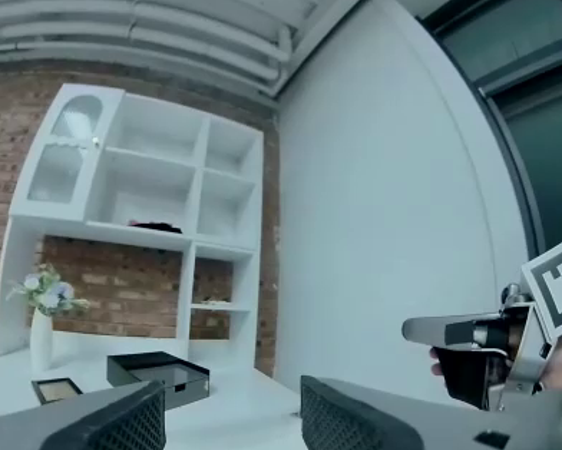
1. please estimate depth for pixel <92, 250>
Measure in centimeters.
Roughly 74 cm.
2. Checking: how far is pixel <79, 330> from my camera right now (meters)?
I'd say 0.60 m.
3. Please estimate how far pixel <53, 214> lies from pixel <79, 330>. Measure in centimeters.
54 cm
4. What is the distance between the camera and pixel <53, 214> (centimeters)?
About 48 cm.
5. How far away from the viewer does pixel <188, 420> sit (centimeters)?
Roughly 31 cm from the viewpoint.
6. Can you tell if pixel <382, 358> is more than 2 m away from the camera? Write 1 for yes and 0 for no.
0
